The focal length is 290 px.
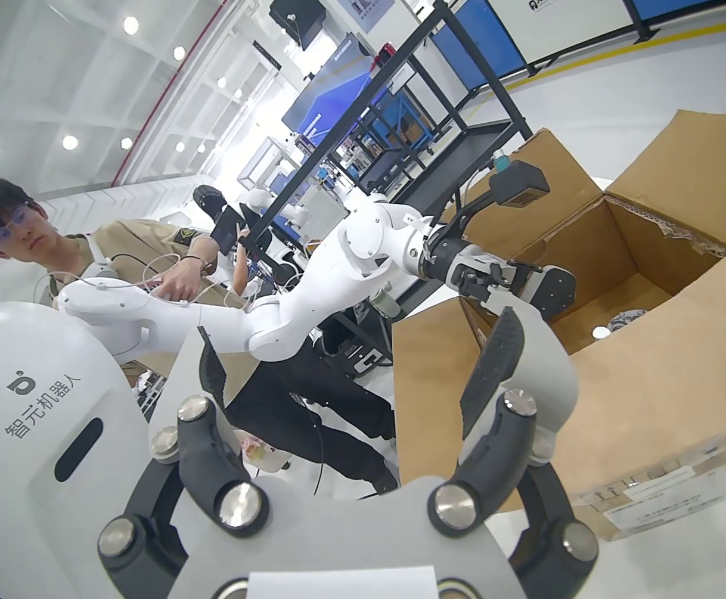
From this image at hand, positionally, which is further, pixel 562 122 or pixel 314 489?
pixel 562 122

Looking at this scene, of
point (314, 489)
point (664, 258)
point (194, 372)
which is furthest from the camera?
point (314, 489)

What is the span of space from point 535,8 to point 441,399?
11.294ft

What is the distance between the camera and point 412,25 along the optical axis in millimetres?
2992

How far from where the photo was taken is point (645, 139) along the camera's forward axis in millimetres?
1332

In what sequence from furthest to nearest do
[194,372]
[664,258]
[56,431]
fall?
1. [664,258]
2. [56,431]
3. [194,372]

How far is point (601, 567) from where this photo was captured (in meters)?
0.272

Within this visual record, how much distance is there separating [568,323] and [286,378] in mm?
925

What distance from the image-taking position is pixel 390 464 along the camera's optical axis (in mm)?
1254

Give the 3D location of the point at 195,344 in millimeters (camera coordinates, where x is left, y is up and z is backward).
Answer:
(61, -17, -105)

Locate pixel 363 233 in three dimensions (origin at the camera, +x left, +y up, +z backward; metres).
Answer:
(-0.001, 0.087, -0.402)

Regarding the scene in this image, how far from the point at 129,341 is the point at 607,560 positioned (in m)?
0.717

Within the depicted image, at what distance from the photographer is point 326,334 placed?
5.820ft

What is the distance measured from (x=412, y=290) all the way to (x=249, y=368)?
0.806m

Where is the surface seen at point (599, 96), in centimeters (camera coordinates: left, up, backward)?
(-163.1, 139.8, -182.3)

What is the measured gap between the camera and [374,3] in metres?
2.913

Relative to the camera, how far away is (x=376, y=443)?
4.793 ft

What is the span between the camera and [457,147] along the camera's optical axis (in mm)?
1009

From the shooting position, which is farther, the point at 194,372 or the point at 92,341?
the point at 92,341

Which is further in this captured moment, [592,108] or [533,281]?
[592,108]

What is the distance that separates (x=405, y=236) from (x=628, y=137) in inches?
75.31

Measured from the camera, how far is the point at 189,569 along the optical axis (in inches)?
2.05

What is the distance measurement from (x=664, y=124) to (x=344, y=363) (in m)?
2.159
